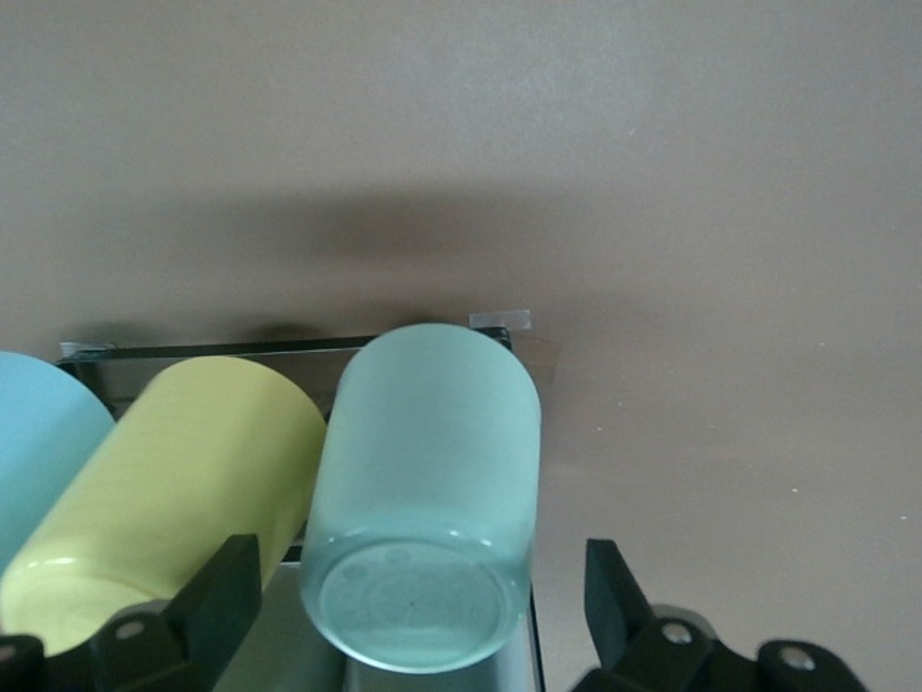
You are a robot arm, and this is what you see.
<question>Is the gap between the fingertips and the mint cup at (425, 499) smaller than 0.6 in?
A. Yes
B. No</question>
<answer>B</answer>
